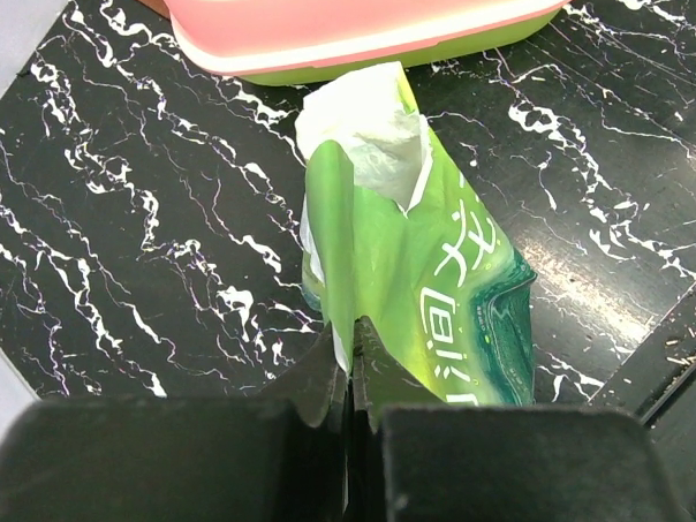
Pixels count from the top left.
how about the surface at <27, 301>, is it farther than 100 cm from the camera
Answer in JSON.
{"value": false}
how about the surface at <299, 515>, is it farther than 10 cm from the camera
Answer in JSON.
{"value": false}
how about the surface at <557, 226>, is it farther than 20 cm from the camera
Answer in JSON.
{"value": true}
how about the surface at <620, 16>, is it farther than 78 cm from the camera
Answer in JSON.
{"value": false}
how about the surface at <529, 470>, is it farther than 6 cm from the camera
Answer in JSON.
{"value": false}
how about the surface at <486, 70>, is it farther than 50 cm from the camera
Answer in JSON.
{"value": false}
Estimate how far from the lens the surface at <678, 66> is. I need it in centimeters. Roughly is fine. Answer in JSON.
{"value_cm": 36}
Tell me the distance between the surface at <529, 470> and the surface at <678, 66>. I need it in centimeters. Roughly is fine. Answer in JSON.
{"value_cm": 45}
